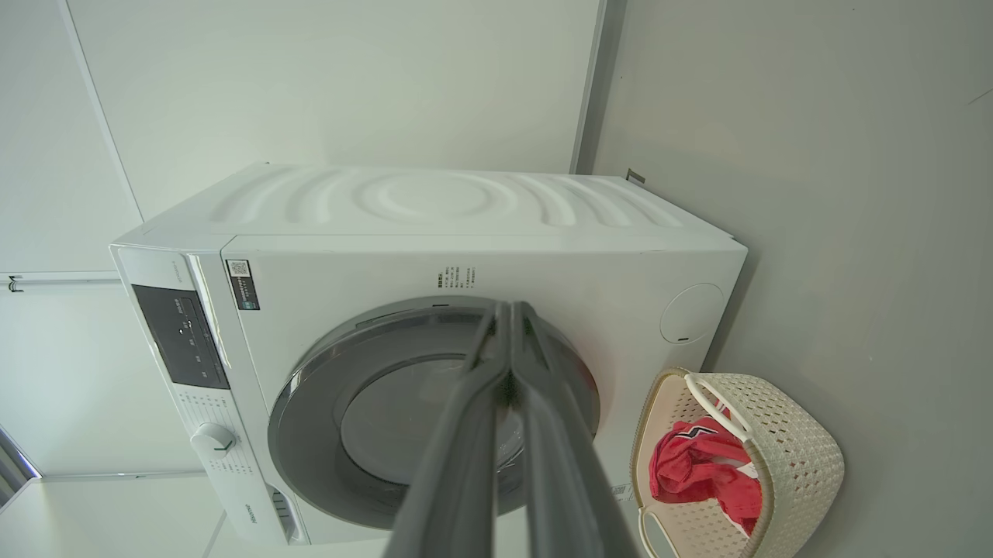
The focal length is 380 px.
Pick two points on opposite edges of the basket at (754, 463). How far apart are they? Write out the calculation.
Actual size ≈ 27.3 cm
Opposite edges: (631, 463), (842, 463)
Size in pixels = 842 − 631 = 211 px
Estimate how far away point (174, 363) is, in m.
0.477
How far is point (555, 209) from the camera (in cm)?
61.3
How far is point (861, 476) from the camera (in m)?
0.403
